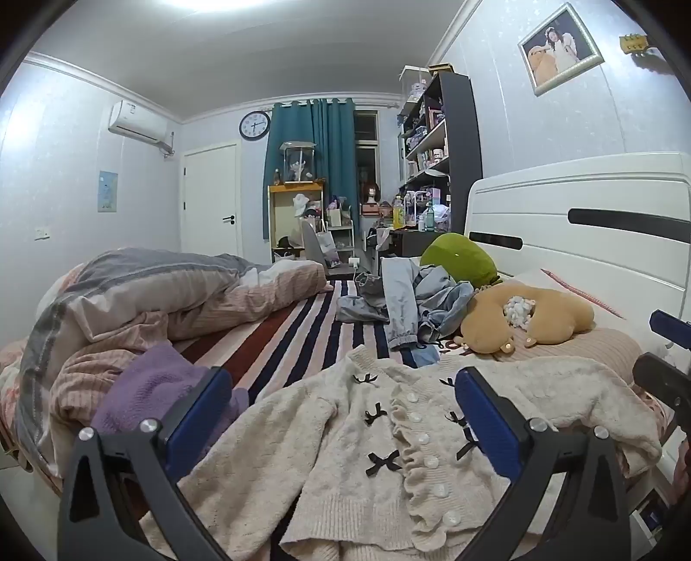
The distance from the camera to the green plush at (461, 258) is 0.95 m.
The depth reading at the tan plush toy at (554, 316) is 0.48 m.
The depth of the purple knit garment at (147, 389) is 0.25 m.
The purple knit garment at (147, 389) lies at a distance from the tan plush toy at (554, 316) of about 0.80 m.
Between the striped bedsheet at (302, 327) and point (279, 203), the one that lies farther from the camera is point (279, 203).
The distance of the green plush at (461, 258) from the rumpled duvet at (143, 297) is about 1.02 m.
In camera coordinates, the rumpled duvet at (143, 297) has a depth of 0.43 m.
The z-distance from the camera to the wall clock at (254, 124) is 2.79 m.
